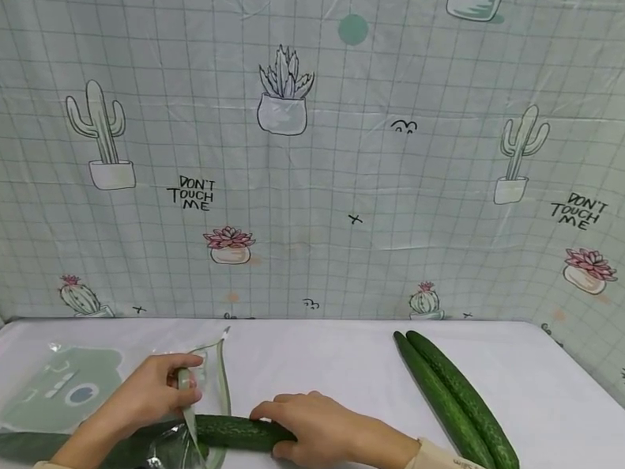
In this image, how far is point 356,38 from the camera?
1.596 ft

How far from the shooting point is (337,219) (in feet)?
2.06

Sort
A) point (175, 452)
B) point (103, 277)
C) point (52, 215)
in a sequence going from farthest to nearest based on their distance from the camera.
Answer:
point (103, 277)
point (52, 215)
point (175, 452)

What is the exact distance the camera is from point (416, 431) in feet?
1.76

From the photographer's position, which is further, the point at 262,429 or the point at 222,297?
the point at 222,297

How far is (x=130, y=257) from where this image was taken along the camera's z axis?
2.017 feet

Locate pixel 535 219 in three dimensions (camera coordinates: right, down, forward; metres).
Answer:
(0.369, -0.029, 0.665)

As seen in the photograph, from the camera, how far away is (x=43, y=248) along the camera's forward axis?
58.0 cm

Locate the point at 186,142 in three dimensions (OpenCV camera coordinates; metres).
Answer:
(-0.176, -0.143, 0.525)

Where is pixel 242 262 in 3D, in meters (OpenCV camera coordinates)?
(-0.120, 0.053, 0.652)

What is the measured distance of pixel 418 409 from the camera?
57.7cm

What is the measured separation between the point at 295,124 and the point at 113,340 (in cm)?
49.5

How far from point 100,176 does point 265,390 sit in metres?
0.43

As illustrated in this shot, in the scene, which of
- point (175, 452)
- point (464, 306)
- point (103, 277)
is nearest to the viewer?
point (175, 452)

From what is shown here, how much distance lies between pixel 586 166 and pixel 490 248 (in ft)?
0.63

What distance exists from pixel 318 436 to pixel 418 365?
266mm

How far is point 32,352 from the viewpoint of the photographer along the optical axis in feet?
1.92

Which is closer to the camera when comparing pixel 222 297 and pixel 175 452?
pixel 175 452

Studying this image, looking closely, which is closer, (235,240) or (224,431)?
(224,431)

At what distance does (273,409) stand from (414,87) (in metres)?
0.49

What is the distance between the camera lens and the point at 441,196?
0.62 meters

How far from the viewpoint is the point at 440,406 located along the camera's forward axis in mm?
560

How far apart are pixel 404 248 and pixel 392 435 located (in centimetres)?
33.0
